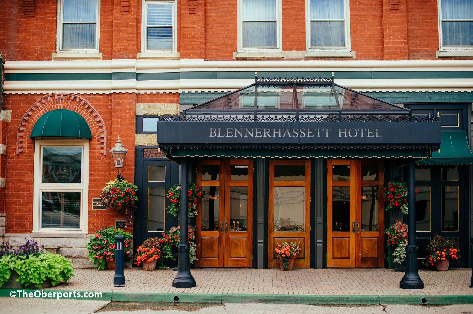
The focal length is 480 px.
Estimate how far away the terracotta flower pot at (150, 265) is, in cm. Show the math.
Edges: (142, 264), (156, 264)
Actual size: about 34.3 cm
Size in pixels = 156 - 142 = 14 px
Distance = focal length * actual size / size in pixels = 480 * 34.3 / 14 = 1176.0 cm
